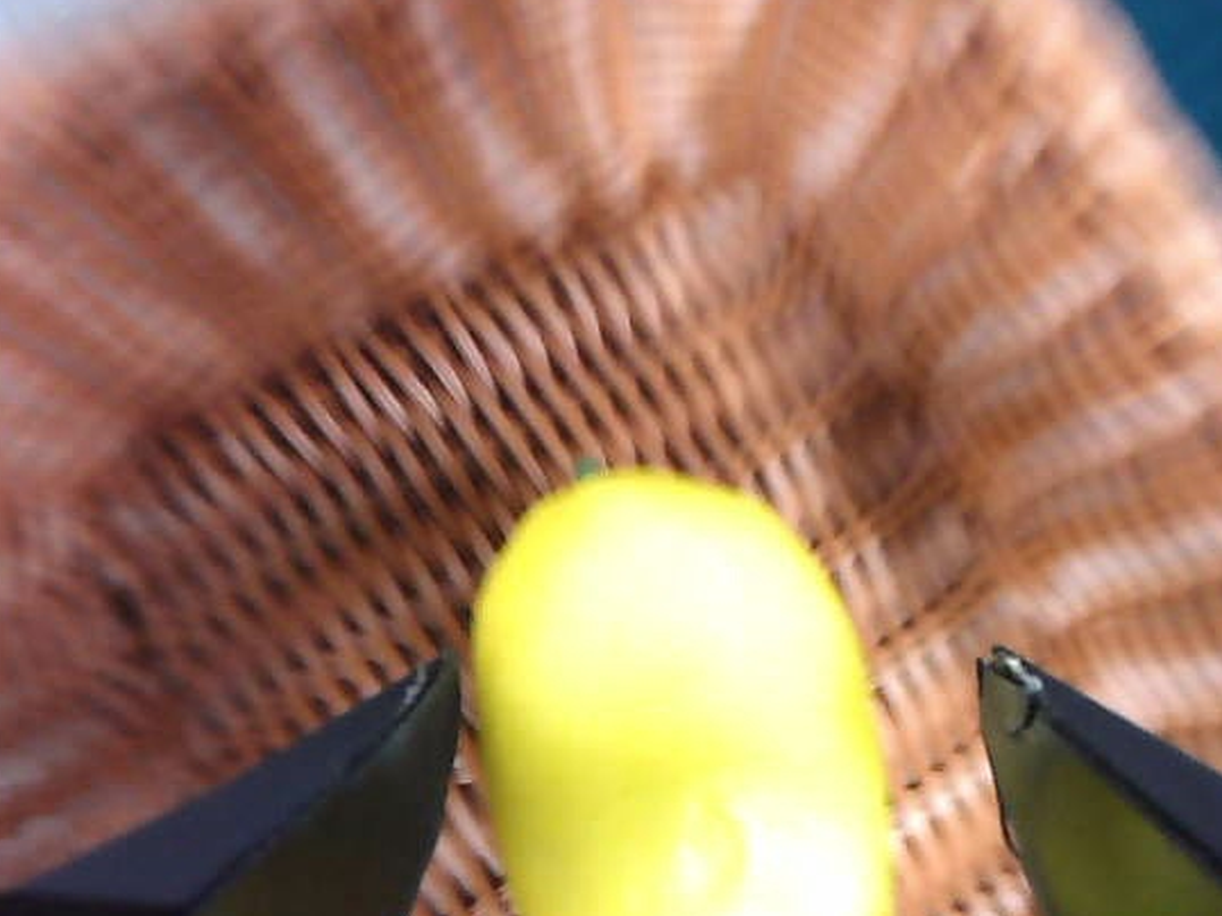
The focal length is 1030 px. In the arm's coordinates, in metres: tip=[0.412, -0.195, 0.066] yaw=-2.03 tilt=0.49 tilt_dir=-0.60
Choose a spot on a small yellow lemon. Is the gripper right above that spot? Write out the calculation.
Small yellow lemon: at (681, 751)
Going straight down, the gripper lands at: (724, 685)
Gap right in the image ≈ -0.005 m
Gap up in the image ≈ -0.007 m
Image right, in the arm's axes = (cos(yaw), sin(yaw)) = (cos(-2.03), sin(-2.03)) = (-0.443, -0.896)
Image up, in the arm's axes = (-sin(yaw), cos(yaw)) = (0.896, -0.443)
Move = gap right × image right + gap up × image up = -0.005 × (-0.443, -0.896) + (-0.007) × (0.896, -0.443) = (-0.004, 0.008) m
Target = tip + move = (0.412, -0.195) + (-0.004, 0.008) = (0.408, -0.187) m
Distance to move = √((-0.004)² + 0.008²) = 0.009 m
Lined up (within 0.02 m)? 0.009 < 0.02, so yes
